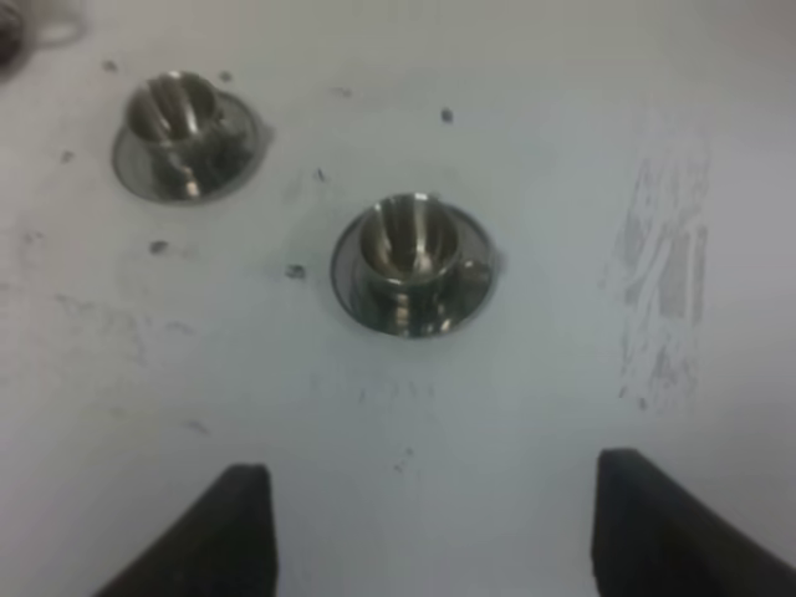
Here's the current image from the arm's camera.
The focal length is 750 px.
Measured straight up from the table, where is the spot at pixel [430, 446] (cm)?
Its height is 0.0 cm.
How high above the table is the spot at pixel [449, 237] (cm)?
It's 3.2 cm up.
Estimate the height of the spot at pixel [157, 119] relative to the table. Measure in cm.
It's 3.2 cm up.
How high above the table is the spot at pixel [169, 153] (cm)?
Its height is 3.3 cm.
